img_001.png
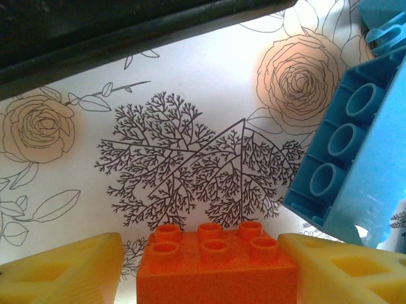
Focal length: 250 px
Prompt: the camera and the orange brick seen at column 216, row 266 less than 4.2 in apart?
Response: Yes

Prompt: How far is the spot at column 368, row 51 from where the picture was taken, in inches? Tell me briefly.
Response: That's 4.1 in.

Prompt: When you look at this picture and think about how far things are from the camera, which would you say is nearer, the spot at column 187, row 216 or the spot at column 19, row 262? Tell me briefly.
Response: That would be the spot at column 19, row 262.

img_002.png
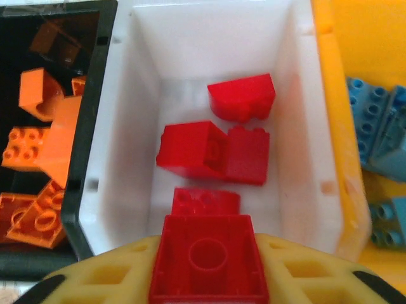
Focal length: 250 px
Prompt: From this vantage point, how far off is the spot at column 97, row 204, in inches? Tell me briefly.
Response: The camera is 4.6 in from the spot at column 97, row 204.

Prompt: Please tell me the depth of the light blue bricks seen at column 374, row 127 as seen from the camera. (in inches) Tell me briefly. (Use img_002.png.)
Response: About 6.8 in from the camera.

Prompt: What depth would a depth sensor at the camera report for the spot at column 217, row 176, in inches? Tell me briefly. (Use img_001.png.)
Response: Depth: 4.0 in.

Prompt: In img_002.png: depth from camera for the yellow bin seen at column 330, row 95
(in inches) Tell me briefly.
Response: Close to 4.9 in.

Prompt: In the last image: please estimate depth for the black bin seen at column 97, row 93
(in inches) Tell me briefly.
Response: It's roughly 5.4 in from the lens.

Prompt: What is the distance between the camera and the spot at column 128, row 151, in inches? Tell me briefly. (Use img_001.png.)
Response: It's 3.8 in away.

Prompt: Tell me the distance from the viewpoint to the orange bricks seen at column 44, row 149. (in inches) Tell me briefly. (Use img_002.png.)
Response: Close to 6.4 in.

